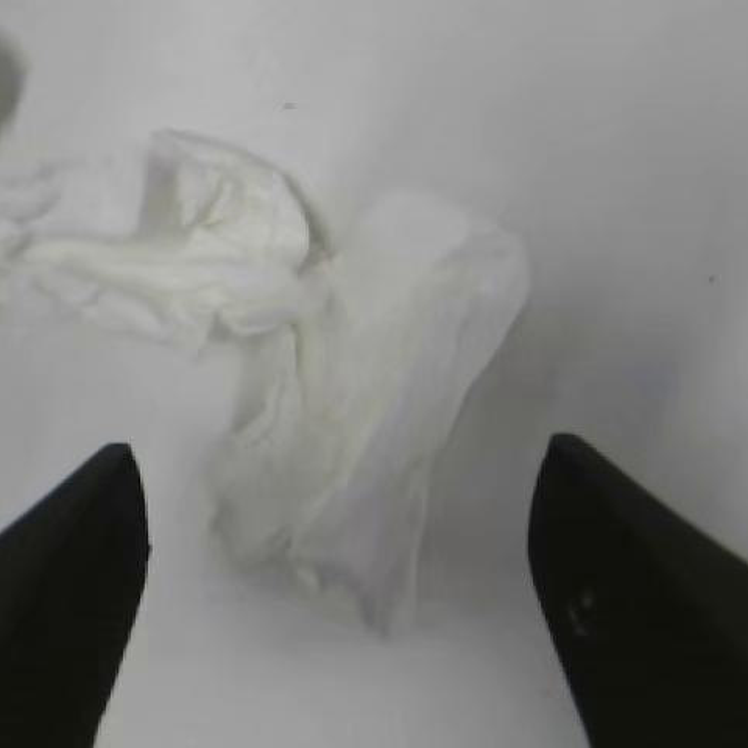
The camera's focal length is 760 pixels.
- please estimate depth for the twisted wad at (332, 405)
In metres, please.
- 0.137 m
- how far left right up down to get on the twisted wad at (332, 405)
In metres, please.
- 0.002 m to the left, 0.007 m up
